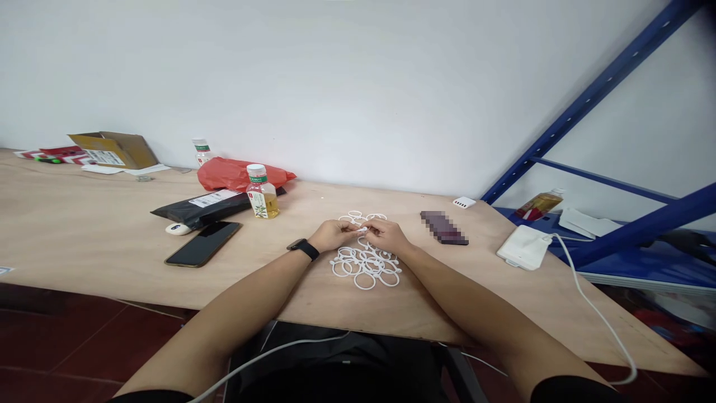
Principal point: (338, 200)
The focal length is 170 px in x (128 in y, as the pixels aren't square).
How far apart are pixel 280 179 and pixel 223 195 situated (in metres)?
0.19

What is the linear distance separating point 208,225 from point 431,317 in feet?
1.83

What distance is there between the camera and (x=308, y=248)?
1.150ft

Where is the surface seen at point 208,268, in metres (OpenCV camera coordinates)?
(-0.266, 0.184, 0.353)

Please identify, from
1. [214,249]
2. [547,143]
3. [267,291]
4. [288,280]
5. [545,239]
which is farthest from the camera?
[547,143]

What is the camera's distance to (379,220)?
15.50 inches

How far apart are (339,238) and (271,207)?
0.799 feet

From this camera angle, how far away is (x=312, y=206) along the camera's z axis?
0.60 m

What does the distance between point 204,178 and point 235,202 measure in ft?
0.64

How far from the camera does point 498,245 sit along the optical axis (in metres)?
0.49

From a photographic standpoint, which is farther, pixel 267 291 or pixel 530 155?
pixel 530 155

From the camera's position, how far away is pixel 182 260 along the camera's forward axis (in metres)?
0.36

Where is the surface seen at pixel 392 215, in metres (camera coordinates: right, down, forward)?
(0.188, 0.073, 0.604)

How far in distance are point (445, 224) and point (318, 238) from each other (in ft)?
1.32

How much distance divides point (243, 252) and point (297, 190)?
358 mm

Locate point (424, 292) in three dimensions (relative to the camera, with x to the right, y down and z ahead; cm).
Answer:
(17.1, 24.2, 34.4)

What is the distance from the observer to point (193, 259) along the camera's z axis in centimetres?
36.2

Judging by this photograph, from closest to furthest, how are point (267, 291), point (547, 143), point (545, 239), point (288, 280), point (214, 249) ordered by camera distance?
point (267, 291), point (288, 280), point (214, 249), point (545, 239), point (547, 143)

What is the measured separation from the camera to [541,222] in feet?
2.42

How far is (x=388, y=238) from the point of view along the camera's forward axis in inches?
14.76

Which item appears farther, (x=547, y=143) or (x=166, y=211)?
(x=547, y=143)

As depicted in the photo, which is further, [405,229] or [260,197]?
[405,229]

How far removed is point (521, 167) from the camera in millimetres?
659
